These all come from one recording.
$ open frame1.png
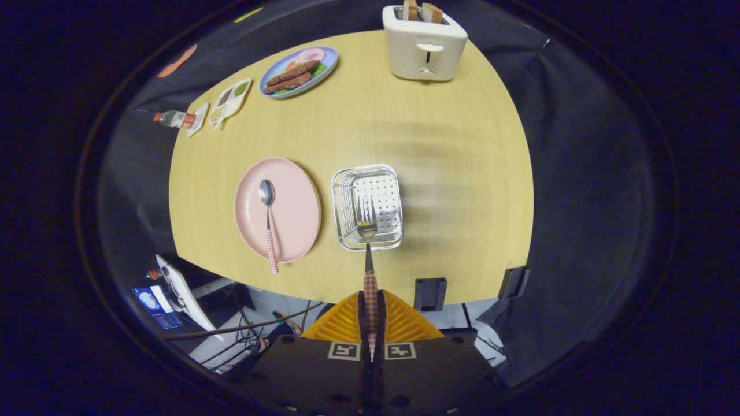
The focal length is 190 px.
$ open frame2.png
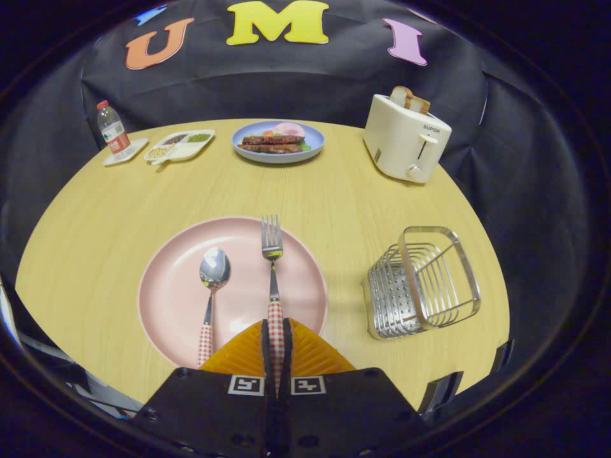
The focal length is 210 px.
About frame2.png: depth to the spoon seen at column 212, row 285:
19.2 centimeters
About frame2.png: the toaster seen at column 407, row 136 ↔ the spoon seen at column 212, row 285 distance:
39.6 centimeters
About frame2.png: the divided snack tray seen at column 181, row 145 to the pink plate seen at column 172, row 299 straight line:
39.8 centimeters
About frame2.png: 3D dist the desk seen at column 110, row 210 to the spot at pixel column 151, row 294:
24.8 centimeters
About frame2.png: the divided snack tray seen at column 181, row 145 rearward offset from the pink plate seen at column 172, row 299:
20.0 centimeters
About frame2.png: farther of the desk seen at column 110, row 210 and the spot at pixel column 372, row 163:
the spot at pixel column 372, row 163
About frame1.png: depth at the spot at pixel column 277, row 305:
120.5 centimeters
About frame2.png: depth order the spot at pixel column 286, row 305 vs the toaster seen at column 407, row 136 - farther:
the toaster seen at column 407, row 136
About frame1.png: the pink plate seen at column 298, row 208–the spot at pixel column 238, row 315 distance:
213.8 centimeters
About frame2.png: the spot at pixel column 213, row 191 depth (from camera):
30.6 centimeters
